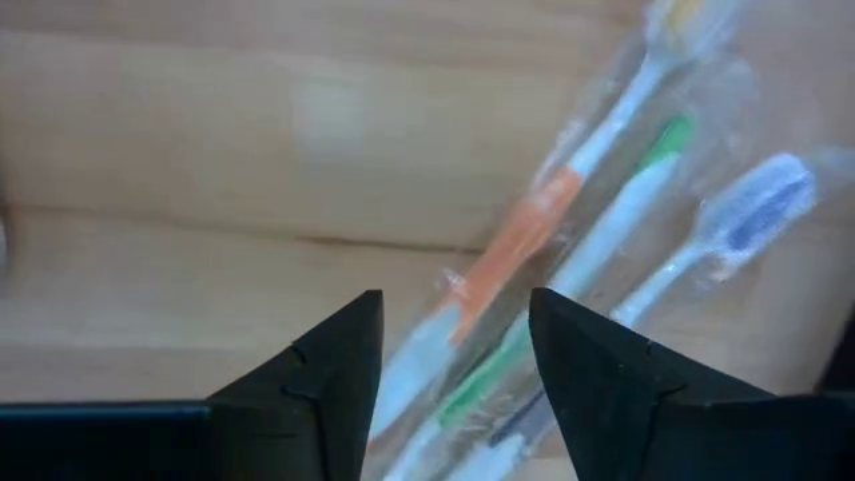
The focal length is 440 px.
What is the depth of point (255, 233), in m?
0.127
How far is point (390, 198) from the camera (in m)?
0.126
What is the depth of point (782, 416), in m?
0.040
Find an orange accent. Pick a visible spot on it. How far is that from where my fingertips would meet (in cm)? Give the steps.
Where the fingertips would meet: pixel (466, 313), depth: about 10.9 cm
Orange accent: pixel (527, 231), depth: about 13.3 cm
Ahead = object depth - fingertip depth = 13.3 - 10.9 = 2.4 cm
Right of the fingertips: about 2.1 cm
Down from the fingertips: about -2.1 cm
Straight-line distance = sqrt(ahead^2 + right^2 + down^2) = sqrt(2.4^2 + 2.1^2 + (-2.1)^2) = 3.8 cm
